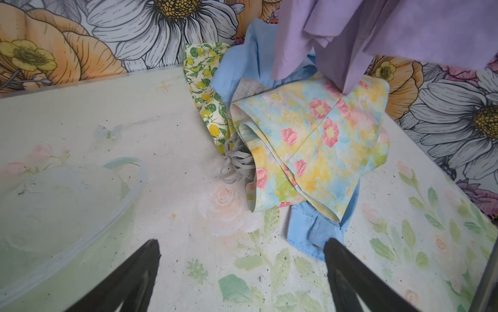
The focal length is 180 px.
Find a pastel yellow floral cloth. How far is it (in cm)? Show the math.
Pixel: (308, 130)
Endpoints: (309, 79), (309, 201)
Size in pixels = 201 − 79 = 122 px
True size ≈ 23.5 cm
Distance = focal length × true size / size in pixels = 180 × 23.5 / 122 = 34.7 cm
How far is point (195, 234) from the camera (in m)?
0.28
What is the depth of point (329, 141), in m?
0.35
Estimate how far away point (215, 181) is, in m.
0.32
